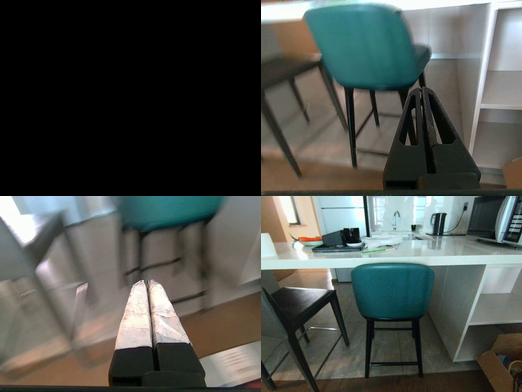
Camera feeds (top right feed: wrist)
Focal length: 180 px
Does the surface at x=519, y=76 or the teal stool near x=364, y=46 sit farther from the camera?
the surface at x=519, y=76
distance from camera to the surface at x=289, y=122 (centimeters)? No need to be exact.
153 cm
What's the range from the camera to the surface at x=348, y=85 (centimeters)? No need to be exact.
72 cm
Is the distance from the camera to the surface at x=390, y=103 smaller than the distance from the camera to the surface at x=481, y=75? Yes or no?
no
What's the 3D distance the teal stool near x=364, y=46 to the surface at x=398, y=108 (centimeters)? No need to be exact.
97 cm
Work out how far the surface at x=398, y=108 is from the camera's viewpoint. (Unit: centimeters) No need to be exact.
149 cm
